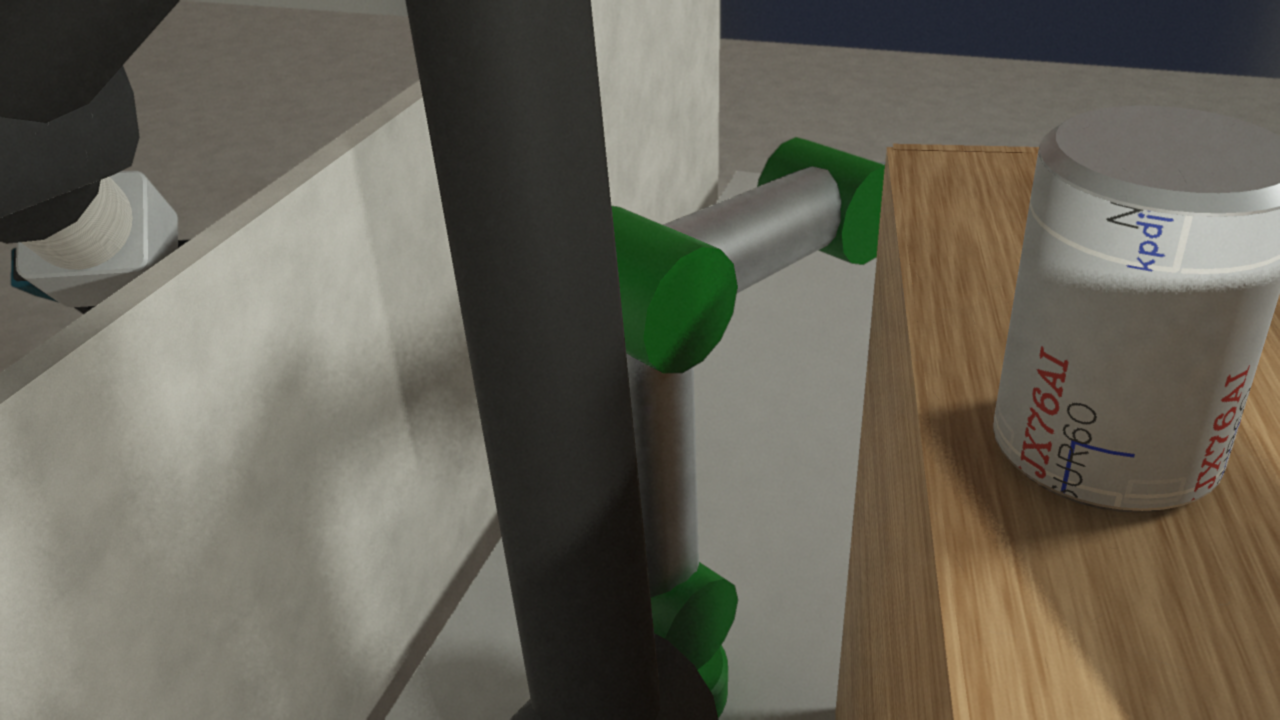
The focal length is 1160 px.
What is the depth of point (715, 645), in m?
0.829
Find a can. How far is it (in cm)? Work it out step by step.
Position in the image: (1140, 304)
Edge pixels: (1111, 509), (1178, 107)
Span in pixels = sqrt((1178 - 1111)**2 + (509 - 107)**2) = 408 px
Physical span ~ 12.6 cm
Distance from the camera = focal length * physical span / span in pixels = 1160 * 12.6 / 408 = 35.8 cm
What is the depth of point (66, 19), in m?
0.448
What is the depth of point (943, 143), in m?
3.940
